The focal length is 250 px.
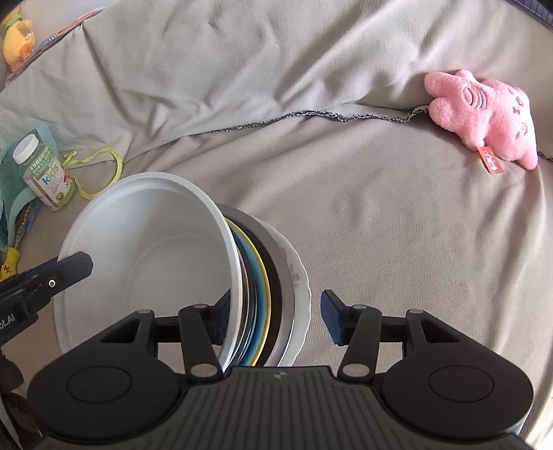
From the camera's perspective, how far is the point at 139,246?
0.150 m

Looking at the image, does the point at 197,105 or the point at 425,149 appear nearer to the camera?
the point at 425,149

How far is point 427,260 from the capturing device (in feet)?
0.800

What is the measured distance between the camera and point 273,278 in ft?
0.597

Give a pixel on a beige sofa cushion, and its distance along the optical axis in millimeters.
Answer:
(397, 225), 267 millimeters

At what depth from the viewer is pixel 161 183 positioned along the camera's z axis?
13.0 cm

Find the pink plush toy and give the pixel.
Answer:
(484,114)

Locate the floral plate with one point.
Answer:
(299, 277)

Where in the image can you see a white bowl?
(145, 263)

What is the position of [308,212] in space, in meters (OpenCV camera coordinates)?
(0.032, -0.023, 0.288)

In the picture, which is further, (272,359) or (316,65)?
(316,65)

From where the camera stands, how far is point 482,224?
25.0 centimetres

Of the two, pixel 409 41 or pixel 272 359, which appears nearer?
pixel 272 359

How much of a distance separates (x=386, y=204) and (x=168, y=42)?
0.388 metres

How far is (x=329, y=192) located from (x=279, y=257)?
0.458ft

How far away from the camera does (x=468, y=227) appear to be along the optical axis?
0.253m

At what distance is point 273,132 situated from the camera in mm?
355

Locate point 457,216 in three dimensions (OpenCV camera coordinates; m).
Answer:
(0.215, -0.020, 0.262)

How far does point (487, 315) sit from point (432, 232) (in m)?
0.117

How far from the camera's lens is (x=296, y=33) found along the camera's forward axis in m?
0.286

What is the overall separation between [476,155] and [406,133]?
0.119 metres
